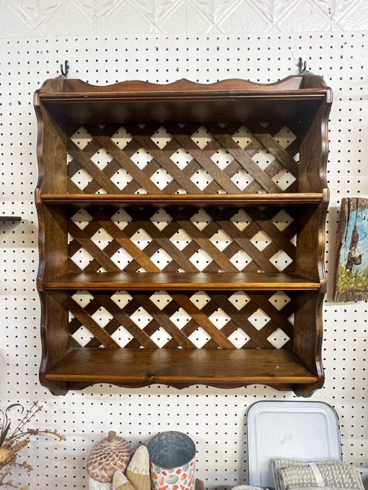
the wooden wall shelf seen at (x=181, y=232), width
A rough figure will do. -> 681 mm
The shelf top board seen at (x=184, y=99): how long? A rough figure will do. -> 631 mm
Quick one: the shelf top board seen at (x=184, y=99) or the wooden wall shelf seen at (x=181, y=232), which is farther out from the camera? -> the wooden wall shelf
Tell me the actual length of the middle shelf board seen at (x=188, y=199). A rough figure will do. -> 582 mm
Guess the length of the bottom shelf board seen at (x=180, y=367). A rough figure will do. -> 611 mm
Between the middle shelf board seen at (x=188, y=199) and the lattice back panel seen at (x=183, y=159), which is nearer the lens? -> the middle shelf board
